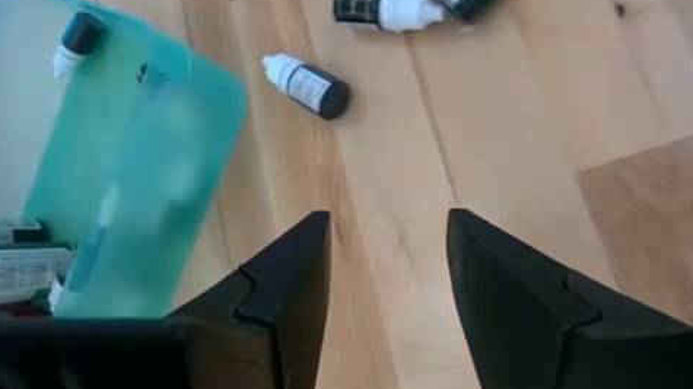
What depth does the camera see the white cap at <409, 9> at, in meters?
0.190 m.
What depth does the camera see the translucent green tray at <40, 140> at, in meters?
0.336 m.
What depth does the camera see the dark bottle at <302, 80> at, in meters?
0.208 m.
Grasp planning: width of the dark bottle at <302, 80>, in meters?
0.017 m.
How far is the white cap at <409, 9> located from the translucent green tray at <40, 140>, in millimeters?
290 mm.
